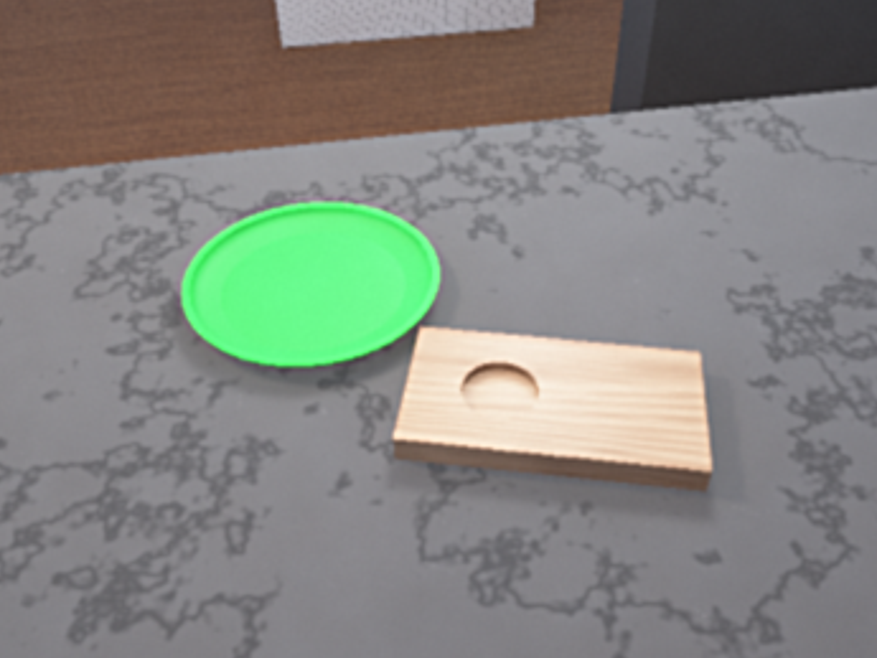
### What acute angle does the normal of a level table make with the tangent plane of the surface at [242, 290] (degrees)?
90 degrees

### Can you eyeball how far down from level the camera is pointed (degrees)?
43 degrees

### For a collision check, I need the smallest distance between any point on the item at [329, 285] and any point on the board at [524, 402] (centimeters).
0.8 cm

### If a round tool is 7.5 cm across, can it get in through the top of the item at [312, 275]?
yes

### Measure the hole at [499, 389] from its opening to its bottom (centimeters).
0.7 cm

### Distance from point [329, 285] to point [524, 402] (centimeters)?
17.1 cm

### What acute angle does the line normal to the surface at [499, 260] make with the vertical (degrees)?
0 degrees

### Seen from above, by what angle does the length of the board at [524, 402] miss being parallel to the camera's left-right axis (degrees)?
9 degrees

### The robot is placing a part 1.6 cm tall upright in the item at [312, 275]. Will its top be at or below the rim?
no

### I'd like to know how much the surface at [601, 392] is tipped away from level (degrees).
0 degrees

